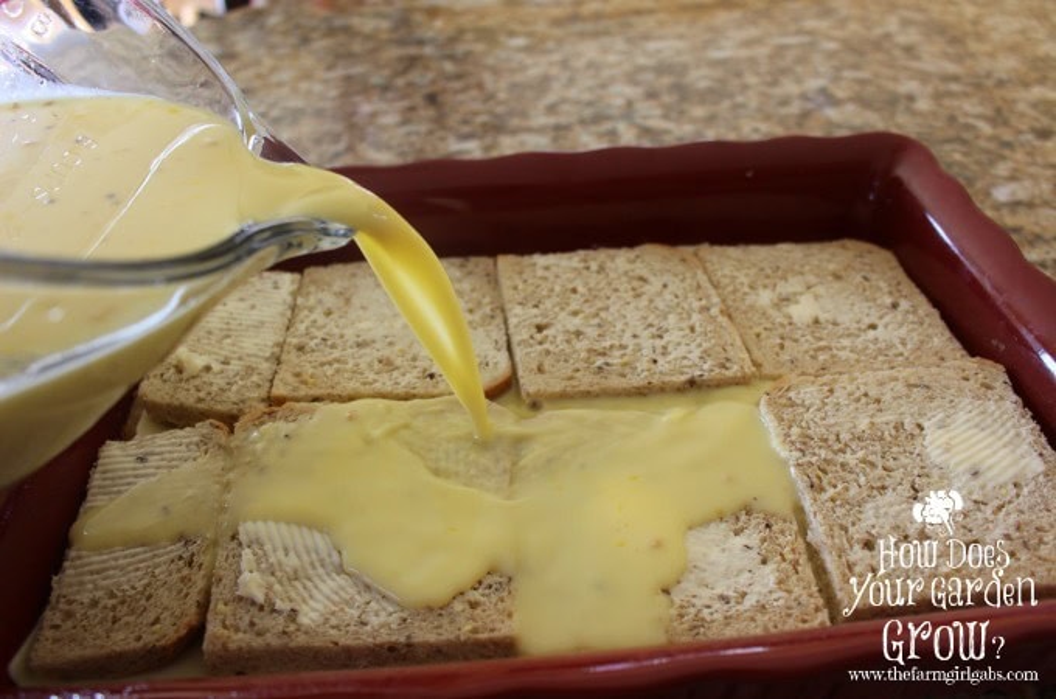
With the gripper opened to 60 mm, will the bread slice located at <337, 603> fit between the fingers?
Nope
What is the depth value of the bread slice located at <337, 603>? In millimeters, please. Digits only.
497
